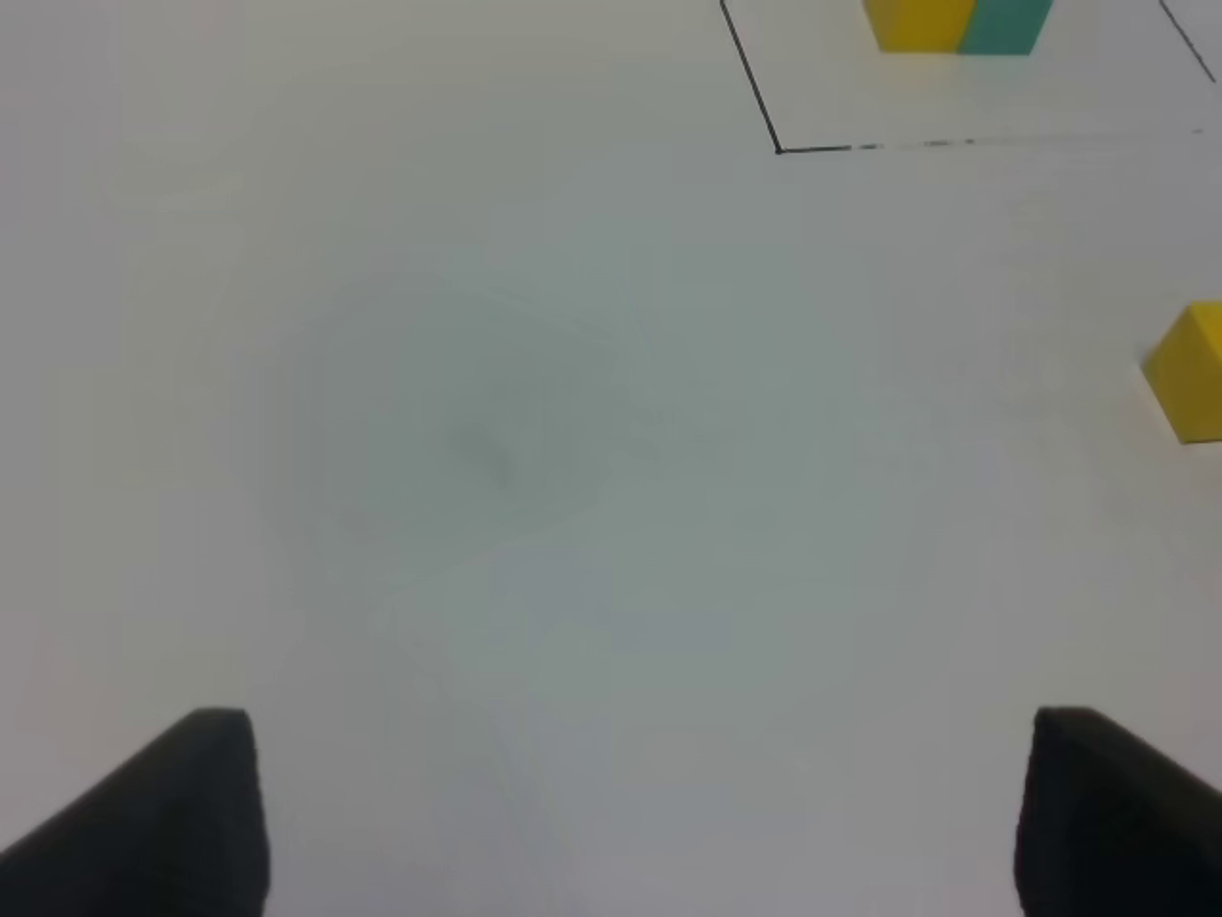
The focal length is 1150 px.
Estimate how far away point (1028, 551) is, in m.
0.409
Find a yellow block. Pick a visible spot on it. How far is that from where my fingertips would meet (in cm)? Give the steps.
Where the fingertips would meet: pixel (653, 748), depth: about 12.4 cm
Yellow block: pixel (1186, 363), depth: about 43.4 cm
Forward = object depth - fingertip depth = 43.4 - 12.4 = 31.0 cm
Right of the fingertips: about 20.6 cm
Down from the fingertips: about -6.8 cm
Total distance = sqrt(forward^2 + right^2 + down^2) = sqrt(31.0^2 + 20.6^2 + (-6.8)^2) = 37.8 cm
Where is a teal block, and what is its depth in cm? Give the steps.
Location: (1007, 37)
Edges: (969, 27), (1041, 27)
Size in the image = 1041 - 969 = 72 px
Actual size: about 3.5 cm
Depth = focal length * actual size / size in the image = 1150 * 3.5 / 72 = 55.9 cm
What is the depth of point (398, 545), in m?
0.384
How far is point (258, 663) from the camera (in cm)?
35.6
